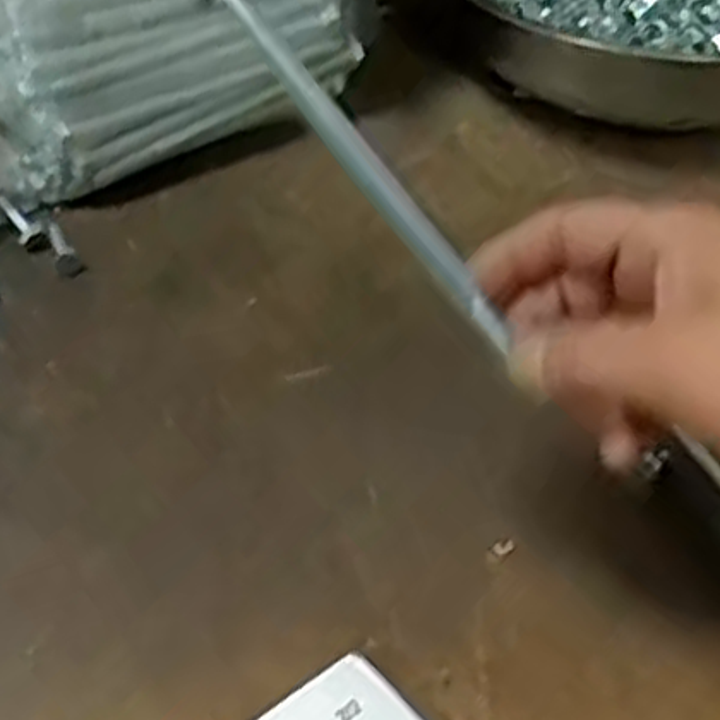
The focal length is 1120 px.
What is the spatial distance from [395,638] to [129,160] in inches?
11.02

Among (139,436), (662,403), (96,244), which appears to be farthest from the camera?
(96,244)

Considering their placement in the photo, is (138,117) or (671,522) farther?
(138,117)

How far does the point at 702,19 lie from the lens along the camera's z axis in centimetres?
75.6

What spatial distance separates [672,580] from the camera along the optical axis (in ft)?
1.489

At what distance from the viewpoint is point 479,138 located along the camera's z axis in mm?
667

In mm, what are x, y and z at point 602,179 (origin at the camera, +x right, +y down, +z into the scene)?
(135, -100, 644)

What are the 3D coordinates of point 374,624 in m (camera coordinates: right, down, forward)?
(0.006, 0.100, 0.416)

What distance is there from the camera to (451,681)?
408mm

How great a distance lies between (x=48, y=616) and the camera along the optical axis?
405 millimetres

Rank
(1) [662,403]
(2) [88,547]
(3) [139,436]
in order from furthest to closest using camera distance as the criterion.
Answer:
(3) [139,436]
(2) [88,547]
(1) [662,403]

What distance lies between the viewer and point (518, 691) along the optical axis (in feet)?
1.356

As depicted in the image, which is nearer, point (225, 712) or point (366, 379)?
point (225, 712)

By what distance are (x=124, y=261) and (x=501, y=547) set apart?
23.1 centimetres

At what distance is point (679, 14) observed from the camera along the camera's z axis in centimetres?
74.6

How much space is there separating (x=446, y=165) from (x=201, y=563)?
0.298 metres

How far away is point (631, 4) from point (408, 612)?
1.558 feet

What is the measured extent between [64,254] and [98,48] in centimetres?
10.3

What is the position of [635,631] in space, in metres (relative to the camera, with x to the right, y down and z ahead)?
(0.108, 0.107, 0.441)

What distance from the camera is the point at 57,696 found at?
38.2 cm

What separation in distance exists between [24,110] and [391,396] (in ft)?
0.751

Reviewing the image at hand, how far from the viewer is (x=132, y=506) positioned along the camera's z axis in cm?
44.6

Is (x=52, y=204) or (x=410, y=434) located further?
(x=52, y=204)
